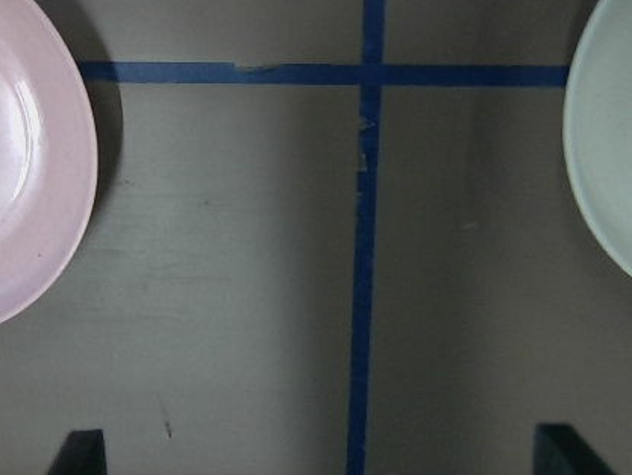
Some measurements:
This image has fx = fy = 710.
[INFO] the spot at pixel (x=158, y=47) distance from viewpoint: 12.7 inches
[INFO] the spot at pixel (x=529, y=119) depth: 13.3 inches
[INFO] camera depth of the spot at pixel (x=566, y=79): 13.1 inches
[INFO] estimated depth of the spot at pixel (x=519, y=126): 13.3 inches
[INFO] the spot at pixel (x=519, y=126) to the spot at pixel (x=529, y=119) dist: 0.2 inches
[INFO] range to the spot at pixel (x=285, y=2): 12.4 inches
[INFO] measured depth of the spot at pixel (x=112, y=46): 12.6 inches
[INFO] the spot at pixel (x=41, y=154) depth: 13.1 inches
